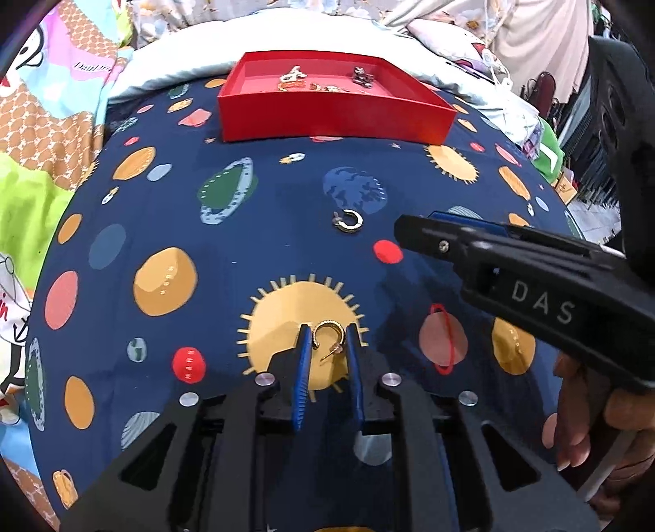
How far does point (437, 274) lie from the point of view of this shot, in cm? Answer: 15.9 cm
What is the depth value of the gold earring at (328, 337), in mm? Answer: 130 mm
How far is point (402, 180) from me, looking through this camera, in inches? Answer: 8.0 in
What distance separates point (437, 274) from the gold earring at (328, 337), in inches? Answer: 3.4 in
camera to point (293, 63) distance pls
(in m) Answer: 0.313 m
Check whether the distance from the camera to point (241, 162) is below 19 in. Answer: yes
